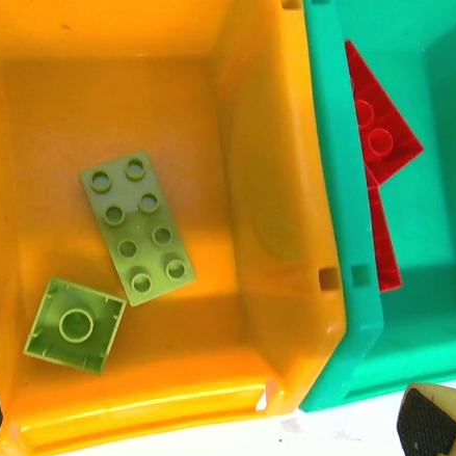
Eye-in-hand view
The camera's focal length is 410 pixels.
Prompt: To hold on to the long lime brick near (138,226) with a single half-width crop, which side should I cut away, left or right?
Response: right

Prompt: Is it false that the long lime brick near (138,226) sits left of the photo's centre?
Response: no

